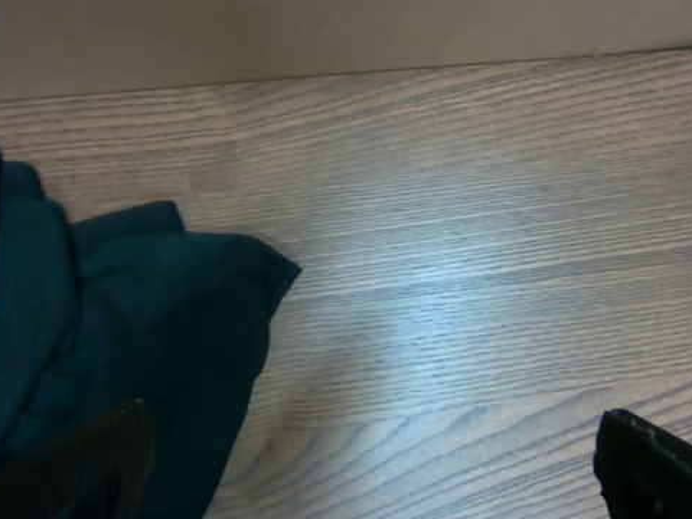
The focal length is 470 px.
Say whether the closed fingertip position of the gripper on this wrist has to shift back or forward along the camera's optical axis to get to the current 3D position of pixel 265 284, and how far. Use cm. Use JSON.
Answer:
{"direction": "forward", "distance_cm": 22.6}

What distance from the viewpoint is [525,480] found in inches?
12.41

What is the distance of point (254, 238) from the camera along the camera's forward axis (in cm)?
32.6

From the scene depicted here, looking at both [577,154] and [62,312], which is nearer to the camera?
[62,312]

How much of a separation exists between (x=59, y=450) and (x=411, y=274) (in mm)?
278

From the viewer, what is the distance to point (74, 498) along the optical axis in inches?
2.94

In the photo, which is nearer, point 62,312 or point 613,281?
point 62,312

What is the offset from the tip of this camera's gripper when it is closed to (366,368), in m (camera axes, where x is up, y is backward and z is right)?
(-0.041, -0.229, 0.010)

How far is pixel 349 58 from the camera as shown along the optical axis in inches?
12.97

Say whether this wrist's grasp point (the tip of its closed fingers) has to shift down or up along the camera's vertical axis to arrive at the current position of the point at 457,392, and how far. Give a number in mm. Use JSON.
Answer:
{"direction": "down", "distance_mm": 59}

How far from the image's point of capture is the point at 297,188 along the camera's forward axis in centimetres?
34.2

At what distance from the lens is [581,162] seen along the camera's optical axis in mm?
349

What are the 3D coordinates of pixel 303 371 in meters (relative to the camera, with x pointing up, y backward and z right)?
(-0.076, -0.323, -0.029)

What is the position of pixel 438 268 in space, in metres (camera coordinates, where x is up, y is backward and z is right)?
(-0.007, -0.335, 0.067)

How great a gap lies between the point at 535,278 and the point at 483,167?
0.299 feet

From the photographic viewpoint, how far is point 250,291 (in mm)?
319

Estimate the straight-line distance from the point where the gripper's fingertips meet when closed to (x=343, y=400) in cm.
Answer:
23.5

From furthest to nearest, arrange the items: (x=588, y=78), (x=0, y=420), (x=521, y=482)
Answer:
(x=588, y=78) → (x=521, y=482) → (x=0, y=420)

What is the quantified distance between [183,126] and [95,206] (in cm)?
8.3

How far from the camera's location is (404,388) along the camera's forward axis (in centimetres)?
32.3

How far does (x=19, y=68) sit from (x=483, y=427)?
38.2cm

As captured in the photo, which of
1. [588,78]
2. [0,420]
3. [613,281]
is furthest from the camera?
[588,78]

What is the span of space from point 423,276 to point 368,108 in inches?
5.20

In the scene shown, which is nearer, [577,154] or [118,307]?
[118,307]

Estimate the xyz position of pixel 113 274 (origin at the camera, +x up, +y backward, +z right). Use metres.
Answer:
(-0.010, -0.319, -0.154)

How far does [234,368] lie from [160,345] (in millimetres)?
49

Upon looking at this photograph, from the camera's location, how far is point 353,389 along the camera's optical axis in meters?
0.322
